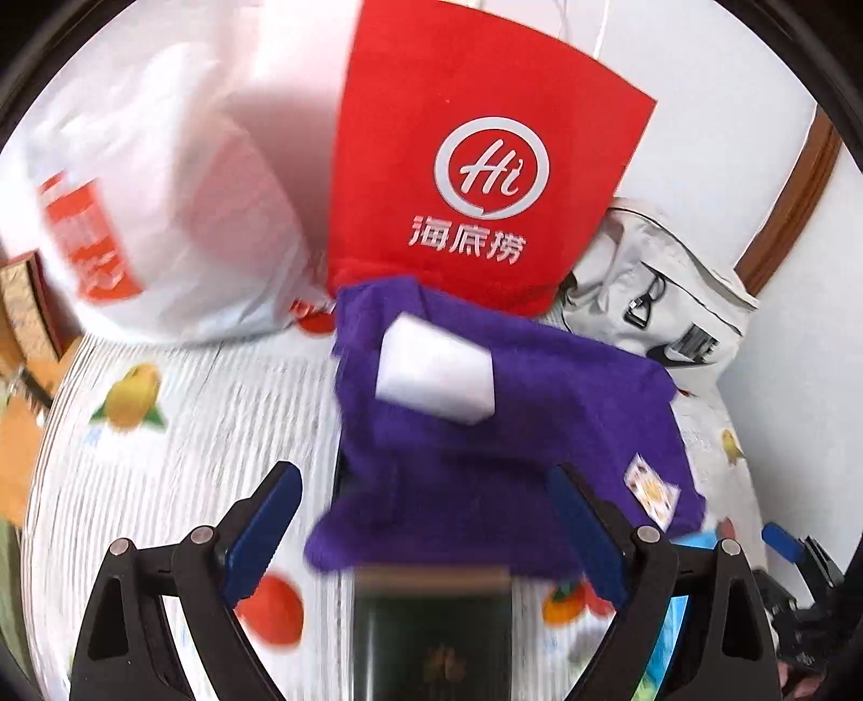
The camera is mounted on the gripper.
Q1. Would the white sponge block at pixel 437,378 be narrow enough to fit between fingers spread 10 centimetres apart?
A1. yes

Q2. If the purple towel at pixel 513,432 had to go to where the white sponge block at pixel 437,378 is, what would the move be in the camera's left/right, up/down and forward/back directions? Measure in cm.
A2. left by 6.1, then up by 4.3, then back by 3.6

